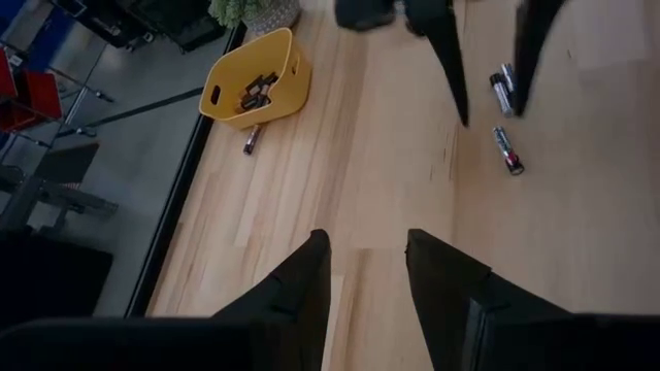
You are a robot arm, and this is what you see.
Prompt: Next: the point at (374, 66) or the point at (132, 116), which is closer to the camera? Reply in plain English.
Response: The point at (374, 66), I think.

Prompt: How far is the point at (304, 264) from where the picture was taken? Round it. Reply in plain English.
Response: That's 8 centimetres.

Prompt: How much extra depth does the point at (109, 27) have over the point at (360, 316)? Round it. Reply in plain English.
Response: 312 centimetres farther.

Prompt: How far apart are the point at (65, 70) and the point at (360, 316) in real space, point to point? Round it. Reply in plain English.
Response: I get 490 centimetres.

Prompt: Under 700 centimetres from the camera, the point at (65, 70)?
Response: yes

